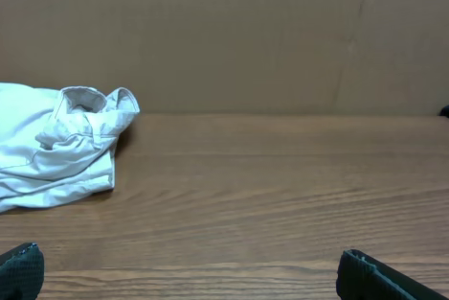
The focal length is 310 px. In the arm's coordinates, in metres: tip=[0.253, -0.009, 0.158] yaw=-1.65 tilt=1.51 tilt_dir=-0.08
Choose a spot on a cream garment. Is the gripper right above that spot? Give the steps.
Cream garment: at (15, 150)
Going straight down, the gripper lands: below the picture
Error right in the picture ≈ -0.210 m
Error up in the picture ≈ 0.264 m
Picture right, in the arm's axes = (cos(yaw), sin(yaw)) = (cos(-1.65), sin(-1.65)) = (-0.079, -0.997)
Picture up, in the arm's axes = (-sin(yaw), cos(yaw)) = (0.997, -0.079)
Move = error right · picture right + error up · picture up = -0.210 · (-0.079, -0.997) + 0.264 · (0.997, -0.079) = (0.280, 0.189) m
Goal = tip + move = (0.253, -0.009) + (0.280, 0.189) = (0.533, 0.180) m
Distance to move = √(0.280² + 0.189²) = 0.338 m
Lined up (within 0.02 m)? 0.338 ≥ 0.02, so no
